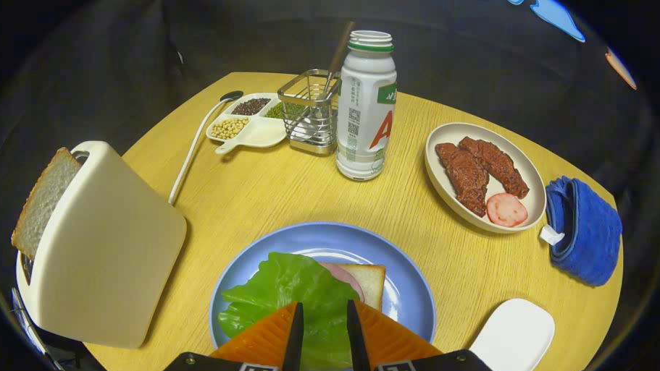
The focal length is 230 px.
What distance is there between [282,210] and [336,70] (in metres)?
0.241

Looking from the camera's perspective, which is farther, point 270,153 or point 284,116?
point 270,153

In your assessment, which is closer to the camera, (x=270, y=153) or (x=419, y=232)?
(x=419, y=232)

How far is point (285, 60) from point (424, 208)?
560 mm

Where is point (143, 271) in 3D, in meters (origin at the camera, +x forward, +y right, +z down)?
(0.159, -0.186, 0.093)

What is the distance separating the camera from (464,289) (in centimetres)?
19.5

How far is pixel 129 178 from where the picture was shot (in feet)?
0.487

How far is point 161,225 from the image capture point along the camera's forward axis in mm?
190

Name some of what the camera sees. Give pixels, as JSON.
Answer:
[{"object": "toaster", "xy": [105, 246]}]

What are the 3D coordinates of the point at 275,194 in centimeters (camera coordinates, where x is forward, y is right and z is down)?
(29.1, -6.9, 1.3)

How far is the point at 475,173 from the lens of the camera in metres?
0.276

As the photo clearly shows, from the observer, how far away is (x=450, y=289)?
19.7cm

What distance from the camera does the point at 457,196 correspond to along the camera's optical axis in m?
0.267

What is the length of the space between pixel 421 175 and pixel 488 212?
0.111m

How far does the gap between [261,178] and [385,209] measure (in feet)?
0.561

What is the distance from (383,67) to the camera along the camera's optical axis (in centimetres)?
18.4

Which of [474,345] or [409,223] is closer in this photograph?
[474,345]

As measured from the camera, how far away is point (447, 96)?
47.2 centimetres
